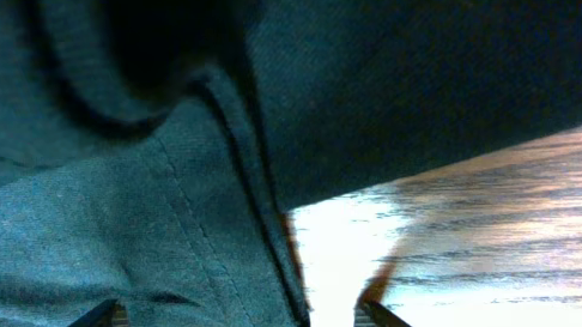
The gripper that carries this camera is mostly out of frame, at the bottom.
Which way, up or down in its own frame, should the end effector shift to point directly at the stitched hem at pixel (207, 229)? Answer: It's up.
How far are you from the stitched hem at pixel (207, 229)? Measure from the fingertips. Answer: Close to 2.5 centimeters.
